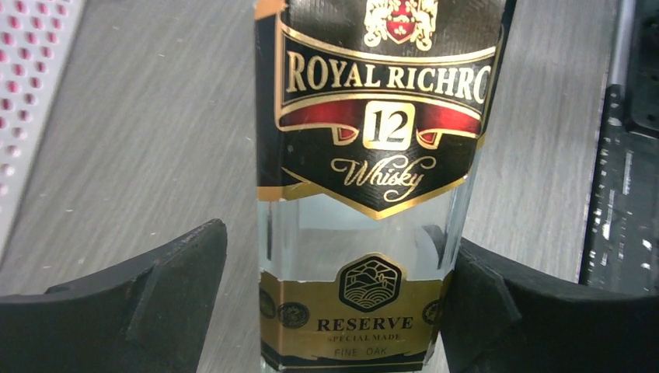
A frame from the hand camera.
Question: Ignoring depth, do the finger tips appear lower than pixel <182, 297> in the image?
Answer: no

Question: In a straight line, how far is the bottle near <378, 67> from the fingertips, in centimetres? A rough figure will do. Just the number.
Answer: 9

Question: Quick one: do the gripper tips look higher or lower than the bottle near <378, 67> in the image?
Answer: lower

